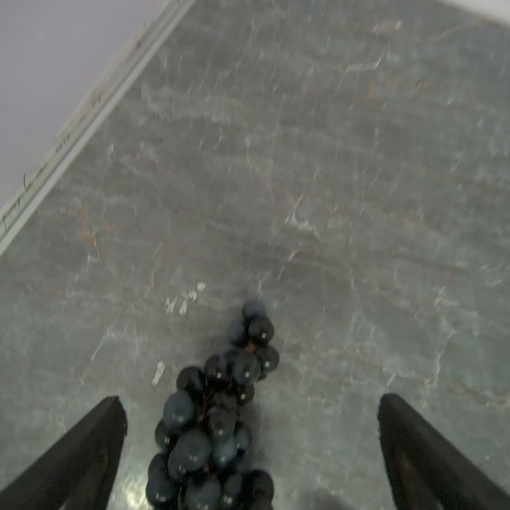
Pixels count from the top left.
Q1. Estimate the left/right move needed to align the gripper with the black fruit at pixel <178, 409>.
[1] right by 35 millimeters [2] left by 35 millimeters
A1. [2]

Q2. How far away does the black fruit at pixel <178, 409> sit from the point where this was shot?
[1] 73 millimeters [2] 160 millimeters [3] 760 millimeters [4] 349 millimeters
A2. [2]

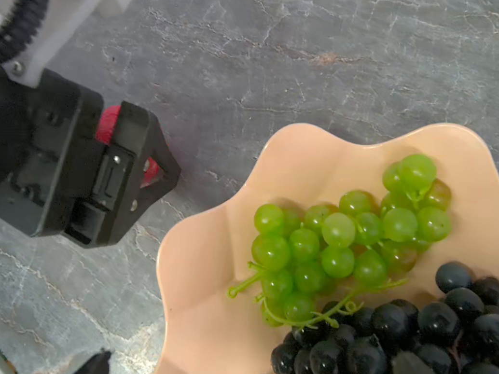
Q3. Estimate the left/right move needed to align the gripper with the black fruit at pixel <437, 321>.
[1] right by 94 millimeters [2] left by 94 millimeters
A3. [1]

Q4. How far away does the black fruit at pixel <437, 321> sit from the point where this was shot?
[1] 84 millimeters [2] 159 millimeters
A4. [2]

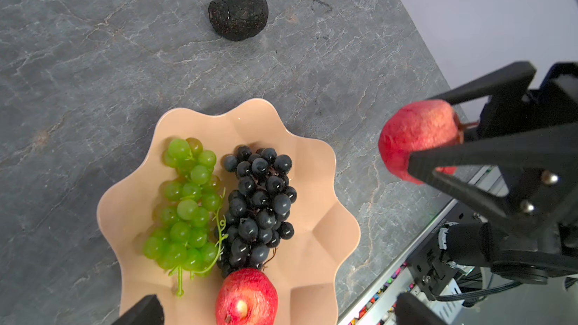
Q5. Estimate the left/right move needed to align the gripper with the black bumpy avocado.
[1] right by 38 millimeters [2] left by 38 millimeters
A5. [2]

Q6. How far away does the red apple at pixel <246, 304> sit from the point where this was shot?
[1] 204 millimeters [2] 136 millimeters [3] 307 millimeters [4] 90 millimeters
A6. [1]

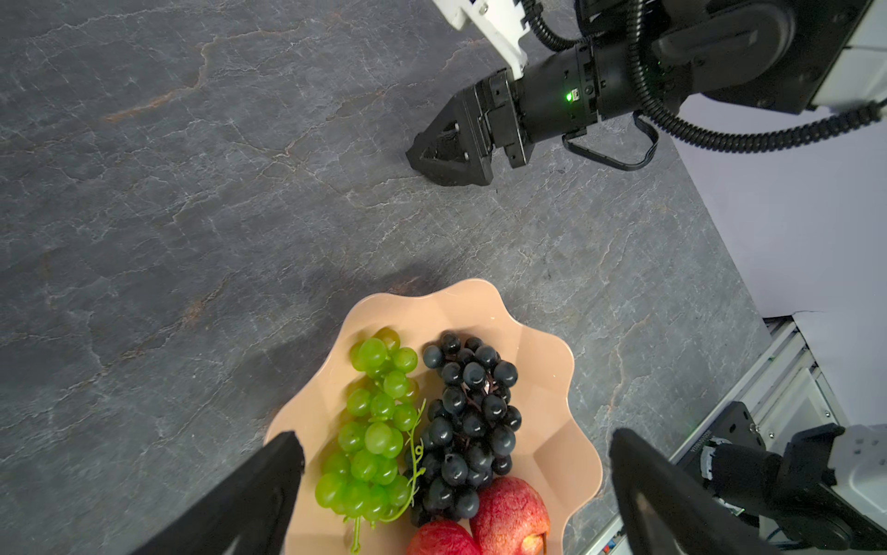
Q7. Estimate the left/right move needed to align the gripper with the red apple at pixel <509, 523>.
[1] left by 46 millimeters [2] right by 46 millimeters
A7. [2]

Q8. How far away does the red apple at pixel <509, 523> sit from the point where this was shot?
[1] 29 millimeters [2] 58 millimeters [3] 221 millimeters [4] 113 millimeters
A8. [3]

